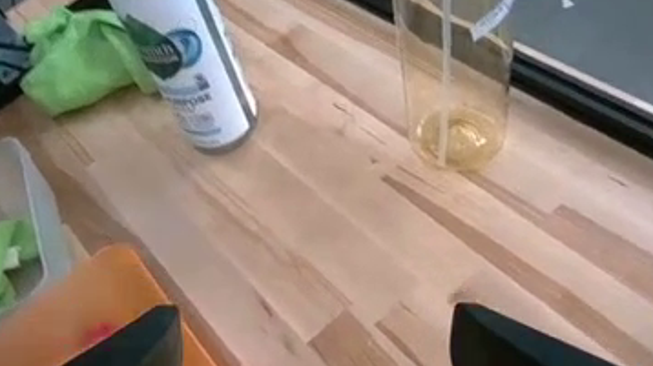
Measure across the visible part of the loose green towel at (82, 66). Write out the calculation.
Real span ≈ 10.8 cm
Edge pixels: (68, 7), (92, 105)
Apparent span = √((92 - 68)² + (105 - 7)²) = 101 px
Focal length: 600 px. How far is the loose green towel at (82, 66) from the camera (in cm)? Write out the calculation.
Distance = focal length · real span / apparent span = 600 · 10.8 / 101 = 64.2 cm
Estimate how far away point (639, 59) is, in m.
1.597
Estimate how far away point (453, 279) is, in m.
0.422
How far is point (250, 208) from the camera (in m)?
0.508
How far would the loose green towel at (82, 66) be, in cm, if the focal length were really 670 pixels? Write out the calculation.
Distance = focal length · real span / apparent span = 670 · 10.8 / 101 = 71.6 cm
